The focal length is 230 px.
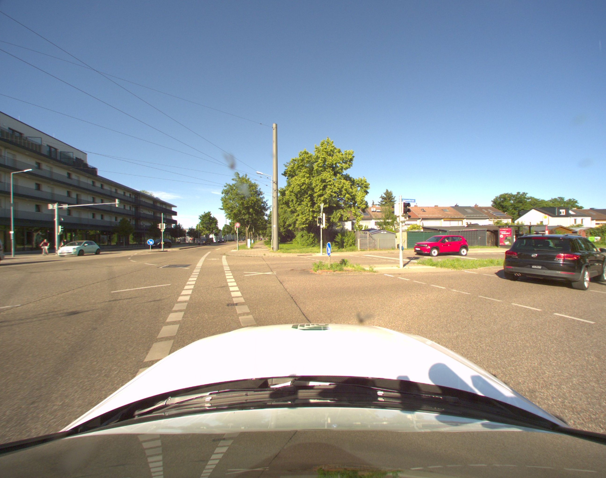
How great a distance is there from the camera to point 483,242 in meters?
24.8

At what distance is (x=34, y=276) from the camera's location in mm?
8433

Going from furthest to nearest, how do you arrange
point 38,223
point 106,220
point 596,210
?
point 596,210 → point 106,220 → point 38,223

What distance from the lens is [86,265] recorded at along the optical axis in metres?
12.1

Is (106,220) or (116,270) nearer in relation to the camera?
(116,270)

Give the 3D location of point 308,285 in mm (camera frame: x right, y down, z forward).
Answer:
(34, 1476, 7151)

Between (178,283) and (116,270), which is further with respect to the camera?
(116,270)

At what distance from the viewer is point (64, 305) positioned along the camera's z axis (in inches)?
199

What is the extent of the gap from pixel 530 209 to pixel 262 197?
71.0 meters

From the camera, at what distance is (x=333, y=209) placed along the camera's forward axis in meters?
21.6

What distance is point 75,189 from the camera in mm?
35714

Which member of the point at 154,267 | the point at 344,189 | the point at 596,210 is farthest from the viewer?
the point at 596,210

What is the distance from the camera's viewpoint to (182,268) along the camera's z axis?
11.0 metres

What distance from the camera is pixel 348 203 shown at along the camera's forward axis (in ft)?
72.6

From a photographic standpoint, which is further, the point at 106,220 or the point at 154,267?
the point at 106,220

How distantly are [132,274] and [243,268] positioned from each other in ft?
14.3

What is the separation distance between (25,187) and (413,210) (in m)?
63.1

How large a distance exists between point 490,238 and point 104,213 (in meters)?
62.5

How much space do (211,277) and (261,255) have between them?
396 inches

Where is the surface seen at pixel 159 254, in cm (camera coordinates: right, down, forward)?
(-1390, 155, 2133)

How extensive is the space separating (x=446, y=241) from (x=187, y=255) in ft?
69.5

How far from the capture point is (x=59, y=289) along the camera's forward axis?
21.6 ft

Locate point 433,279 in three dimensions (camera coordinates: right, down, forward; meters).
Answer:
(4.46, 1.45, 8.02)
